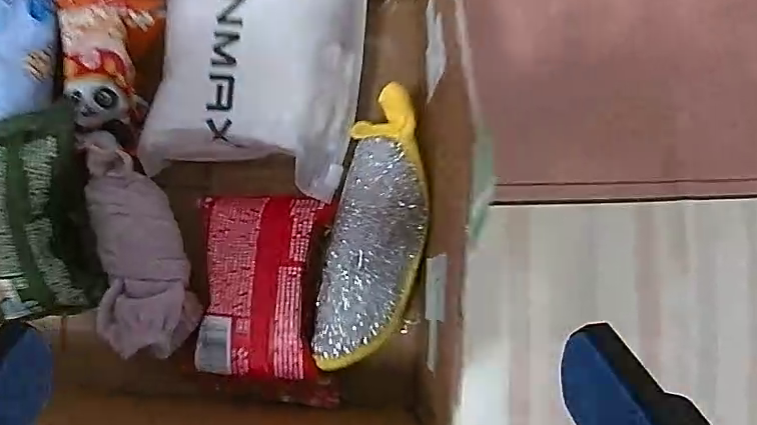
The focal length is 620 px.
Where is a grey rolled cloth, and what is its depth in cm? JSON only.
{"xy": [138, 263], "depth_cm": 29.8}
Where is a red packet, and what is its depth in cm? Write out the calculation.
Pixel: (257, 282)
Endpoints: (260, 378), (268, 196)
Span in the image = sqrt((268 - 260)^2 + (378 - 196)^2) = 182 px
Actual span: about 9.0 cm
Distance from the camera = focal length * actual span / span in the image = 620 * 9.0 / 182 = 30.7 cm
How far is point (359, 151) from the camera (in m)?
0.297
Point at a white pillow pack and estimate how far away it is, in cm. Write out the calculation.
Pixel: (257, 72)
Endpoints: (165, 53), (359, 85)
Span in the image = sqrt((359 - 165)^2 + (85 - 53)^2) = 197 px
Actual span: about 10.0 cm
Distance from the camera = focal length * actual span / span in the image = 620 * 10.0 / 197 = 31.5 cm
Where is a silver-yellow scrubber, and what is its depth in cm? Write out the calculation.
Pixel: (374, 242)
Endpoints: (347, 367), (411, 97)
Span in the image = sqrt((411 - 347)^2 + (367 - 97)^2) = 277 px
Actual span: about 13.0 cm
Distance from the camera = focal length * actual span / span in the image = 620 * 13.0 / 277 = 29.1 cm
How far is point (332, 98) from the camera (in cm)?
30.6
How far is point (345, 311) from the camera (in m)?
0.279
